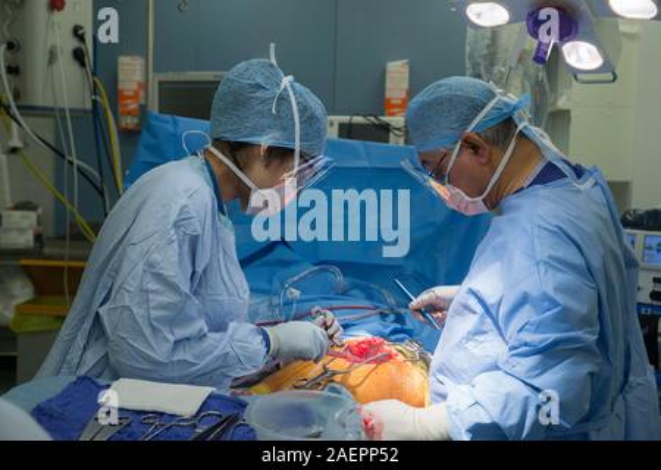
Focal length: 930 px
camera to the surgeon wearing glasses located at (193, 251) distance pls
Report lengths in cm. 196.6 centimeters
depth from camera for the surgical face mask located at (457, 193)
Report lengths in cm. 205.7 centimeters
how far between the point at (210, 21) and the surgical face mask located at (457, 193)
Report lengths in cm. 68.5 centimeters
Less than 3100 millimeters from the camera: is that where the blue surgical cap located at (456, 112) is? yes
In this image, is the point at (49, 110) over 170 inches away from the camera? no
